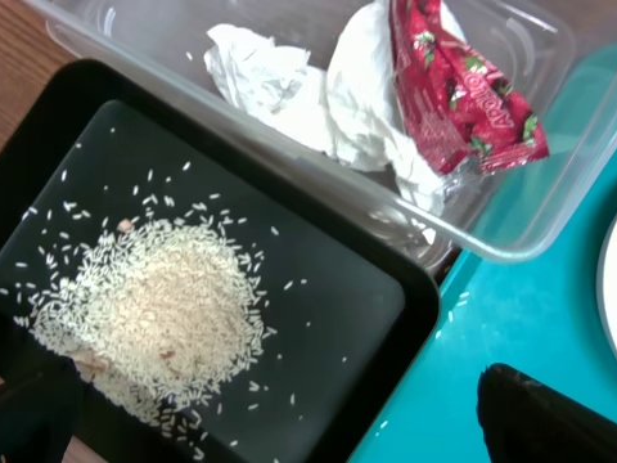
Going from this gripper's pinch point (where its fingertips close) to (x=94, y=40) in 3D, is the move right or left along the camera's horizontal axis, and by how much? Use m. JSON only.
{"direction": "left", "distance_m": 0.095}

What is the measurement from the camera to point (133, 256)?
0.892ft

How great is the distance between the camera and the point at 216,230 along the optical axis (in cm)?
27.3

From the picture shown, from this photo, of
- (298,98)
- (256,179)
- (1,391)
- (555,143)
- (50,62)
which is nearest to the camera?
(1,391)

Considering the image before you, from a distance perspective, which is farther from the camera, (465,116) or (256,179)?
(256,179)

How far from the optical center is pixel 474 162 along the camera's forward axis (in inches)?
8.38

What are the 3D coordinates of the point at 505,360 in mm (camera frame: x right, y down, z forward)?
(120, 79, 261)

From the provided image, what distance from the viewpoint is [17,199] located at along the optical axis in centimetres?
26.8

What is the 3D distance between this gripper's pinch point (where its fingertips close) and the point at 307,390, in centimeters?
18.0

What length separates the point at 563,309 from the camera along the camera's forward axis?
263 mm

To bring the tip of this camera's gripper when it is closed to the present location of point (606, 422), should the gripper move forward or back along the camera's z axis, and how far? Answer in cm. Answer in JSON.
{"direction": "back", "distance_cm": 2.6}

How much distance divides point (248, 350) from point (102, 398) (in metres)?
0.102

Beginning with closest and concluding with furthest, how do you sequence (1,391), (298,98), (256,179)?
1. (1,391)
2. (298,98)
3. (256,179)

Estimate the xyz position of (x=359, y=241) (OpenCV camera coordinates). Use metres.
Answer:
(0.031, 0.006, 0.261)

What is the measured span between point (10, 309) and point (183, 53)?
0.214 metres

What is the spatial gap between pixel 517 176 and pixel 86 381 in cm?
30.2

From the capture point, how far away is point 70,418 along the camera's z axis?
3.46 inches

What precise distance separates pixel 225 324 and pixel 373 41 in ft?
0.634

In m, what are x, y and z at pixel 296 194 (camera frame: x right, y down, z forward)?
(-0.008, -0.023, 0.262)

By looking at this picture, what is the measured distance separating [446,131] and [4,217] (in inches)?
11.14

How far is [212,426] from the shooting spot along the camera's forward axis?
0.855ft

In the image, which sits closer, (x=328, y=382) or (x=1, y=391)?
(x=1, y=391)

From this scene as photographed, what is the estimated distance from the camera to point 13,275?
275 millimetres

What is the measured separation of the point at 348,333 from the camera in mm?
265

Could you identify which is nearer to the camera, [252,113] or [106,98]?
[252,113]

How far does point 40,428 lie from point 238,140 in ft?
0.695

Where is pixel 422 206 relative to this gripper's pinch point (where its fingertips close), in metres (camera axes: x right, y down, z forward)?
(0.067, -0.047, 0.130)
